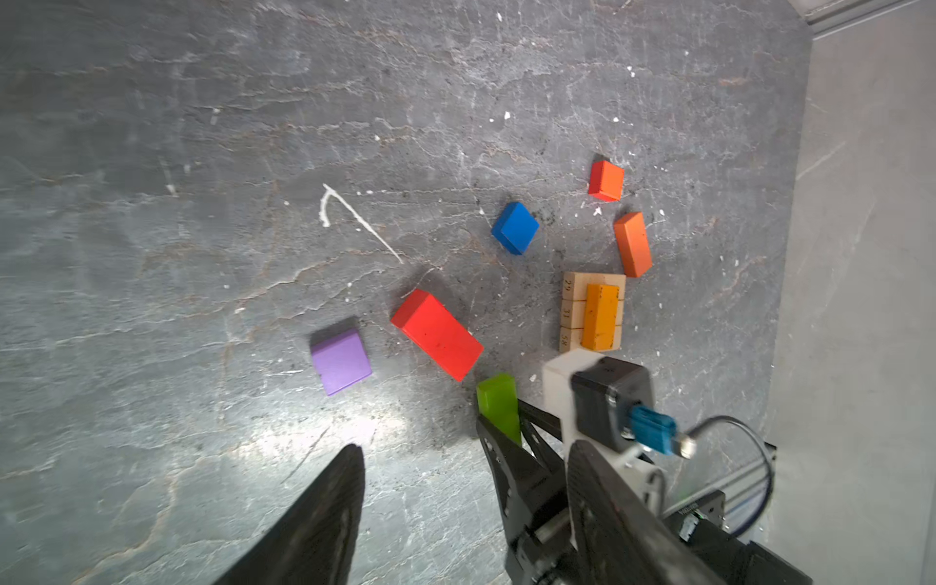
the blue cube at pixel (515, 228) - width (meters) ... 0.033
depth at the green bar at pixel (495, 391) (meters) ... 0.258
closer one (the orange-red block at pixel (424, 320), the blue cube at pixel (515, 228)) ... orange-red block
